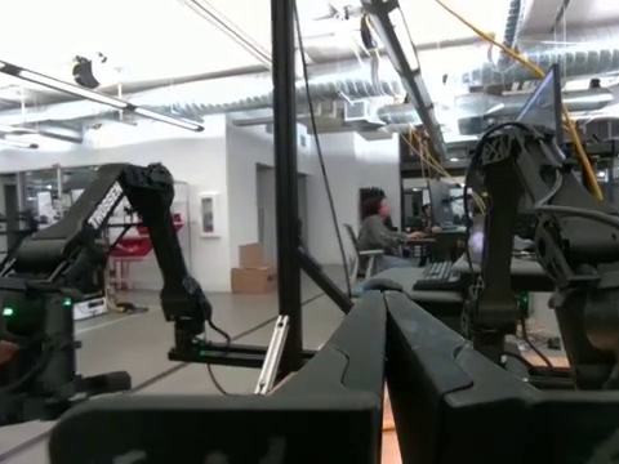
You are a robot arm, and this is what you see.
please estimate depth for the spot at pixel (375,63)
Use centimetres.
I'd say 412.0 centimetres.

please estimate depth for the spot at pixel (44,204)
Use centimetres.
I'd say 548.4 centimetres.

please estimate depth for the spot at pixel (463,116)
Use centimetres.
I'd say 477.6 centimetres.

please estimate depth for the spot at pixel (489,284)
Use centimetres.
I'd say 62.9 centimetres.

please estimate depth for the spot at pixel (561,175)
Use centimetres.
I'd say 40.6 centimetres.

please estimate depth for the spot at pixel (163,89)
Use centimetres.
I'd say 486.0 centimetres.

